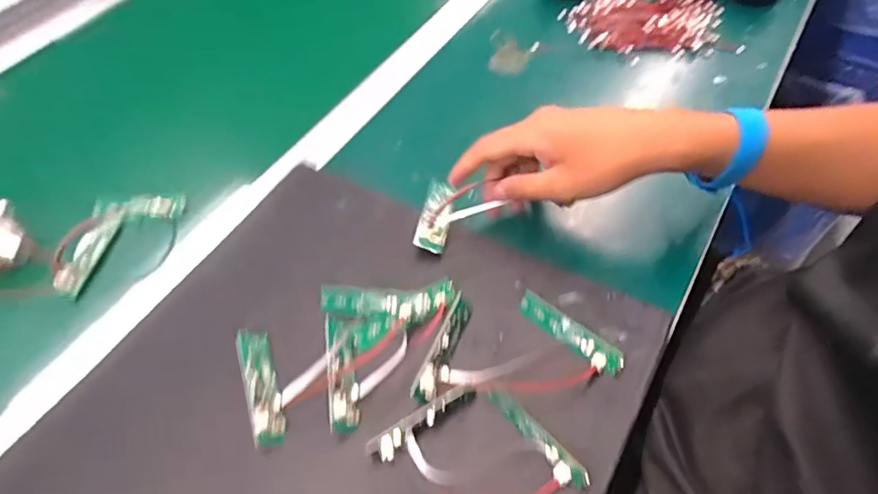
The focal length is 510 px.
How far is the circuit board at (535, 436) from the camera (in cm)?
32.5
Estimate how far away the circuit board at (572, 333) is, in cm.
36.6
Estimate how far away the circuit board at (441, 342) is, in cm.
35.8
